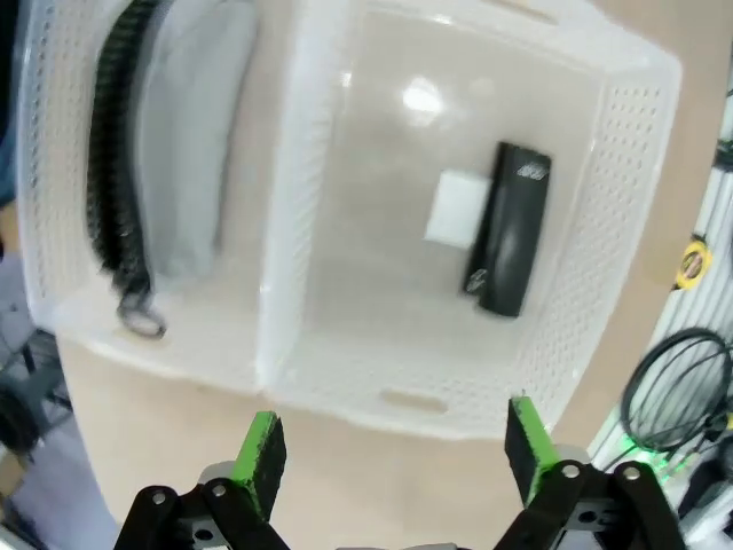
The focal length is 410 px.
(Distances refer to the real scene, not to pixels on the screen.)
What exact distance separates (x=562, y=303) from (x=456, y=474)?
0.234 m

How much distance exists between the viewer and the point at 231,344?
0.314 m

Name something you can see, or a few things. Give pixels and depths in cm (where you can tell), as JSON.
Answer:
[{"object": "black block", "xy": [509, 228], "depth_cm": 25.0}, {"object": "table", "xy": [344, 458], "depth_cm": 40.9}, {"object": "black curved band", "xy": [115, 195]}]

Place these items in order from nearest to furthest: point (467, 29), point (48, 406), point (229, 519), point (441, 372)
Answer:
point (229, 519), point (467, 29), point (441, 372), point (48, 406)

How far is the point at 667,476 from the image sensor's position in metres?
0.545

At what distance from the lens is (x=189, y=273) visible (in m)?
0.284

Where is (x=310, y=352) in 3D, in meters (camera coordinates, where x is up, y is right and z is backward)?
(-0.045, -0.051, -0.326)

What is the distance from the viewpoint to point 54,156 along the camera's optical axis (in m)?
0.239

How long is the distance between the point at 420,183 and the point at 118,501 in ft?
1.971

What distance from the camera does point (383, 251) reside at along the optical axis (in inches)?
12.17

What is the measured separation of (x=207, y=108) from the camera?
0.246 meters

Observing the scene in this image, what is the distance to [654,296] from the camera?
31.8cm

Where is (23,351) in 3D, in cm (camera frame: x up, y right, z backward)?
(-24.0, -154.3, -133.6)

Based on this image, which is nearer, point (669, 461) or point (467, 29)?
point (467, 29)

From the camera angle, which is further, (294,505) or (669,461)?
(669,461)

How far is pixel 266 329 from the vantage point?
0.854 ft

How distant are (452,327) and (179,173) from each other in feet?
0.777

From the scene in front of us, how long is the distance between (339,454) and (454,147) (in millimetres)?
313
